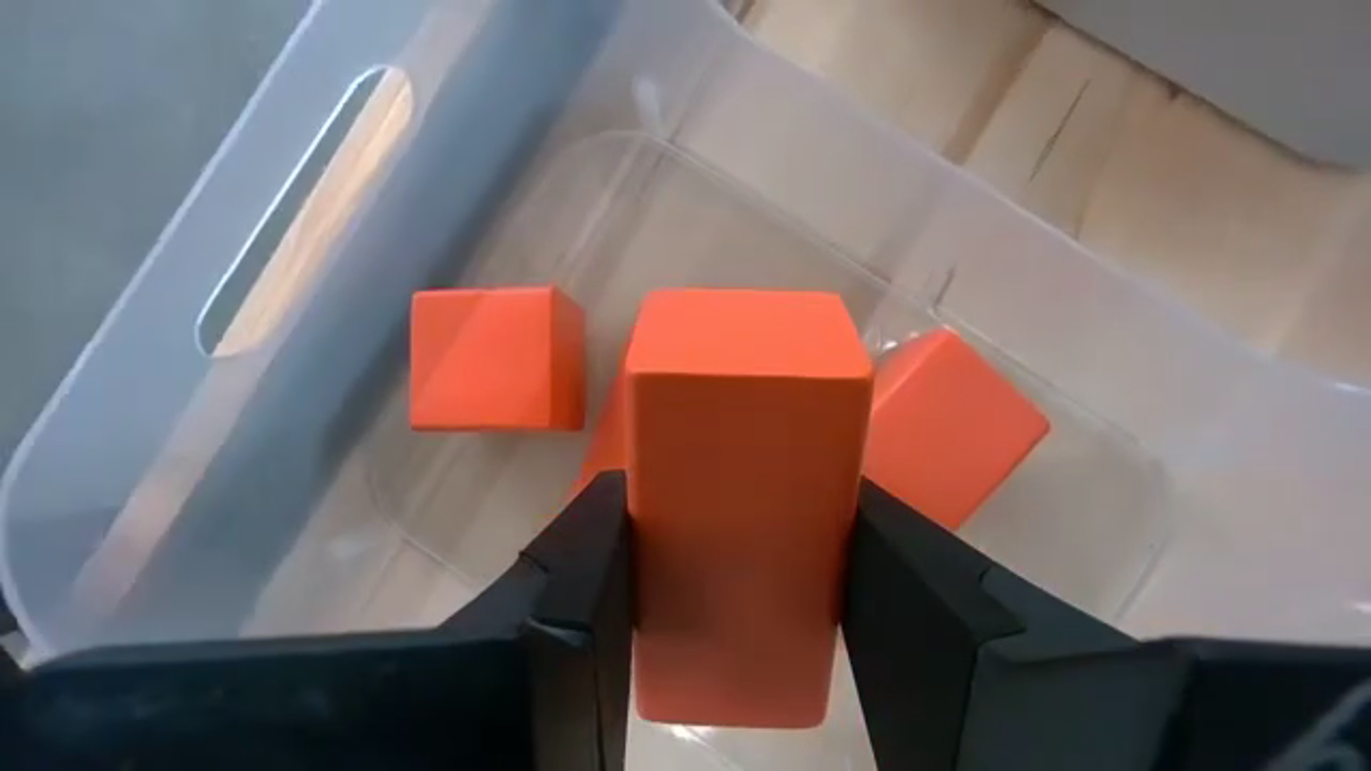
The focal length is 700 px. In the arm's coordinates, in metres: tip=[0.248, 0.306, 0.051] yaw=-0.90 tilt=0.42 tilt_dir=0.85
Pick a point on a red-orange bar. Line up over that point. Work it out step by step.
Red-orange bar: pixel (750, 363)
Where the gripper would land: (754, 512)
Error right in the picture ~ 0.000 m
Error up in the picture ~ 0.021 m
Picture right, in the arm's axes = (cos(yaw), sin(yaw)) = (cos(-0.90), sin(-0.90)) = (0.622, -0.783)
Picture up, in the arm's axes = (-sin(yaw), cos(yaw)) = (0.783, 0.622)
Move = error right * picture right + error up * picture up = 0.000 * (0.622, -0.783) + 0.021 * (0.783, 0.622) = (0.016, 0.013) m
Target = tip + move = (0.248, 0.306) + (0.016, 0.013) = (0.264, 0.319) m
Distance to move = sqrt(0.016**2 + 0.013**2) = 0.021 m
Lined up before moving (within 0.02 m)? 0.021 >= 0.02, so no
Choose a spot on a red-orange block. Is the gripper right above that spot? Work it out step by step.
Red-orange block: pixel (498, 339)
Where the gripper would land: (754, 512)
Error right in the picture ~ -0.051 m
Error up in the picture ~ 0.032 m
Picture right, in the arm's axes = (cos(yaw), sin(yaw)) = (cos(-0.90), sin(-0.90)) = (0.622, -0.783)
Picture up, in the arm's axes = (-sin(yaw), cos(yaw)) = (0.783, 0.622)
Move = error right * picture right + error up * picture up = -0.051 * (0.622, -0.783) + 0.032 * (0.783, 0.622) = (-0.007, 0.060) m
Target = tip + move = (0.248, 0.306) + (-0.007, 0.060) = (0.241, 0.366) m
Distance to move = sqrt((-0.007)**2 + 0.060**2) = 0.060 m
Lined up (within 0.02 m)? 0.060 >= 0.02, so no
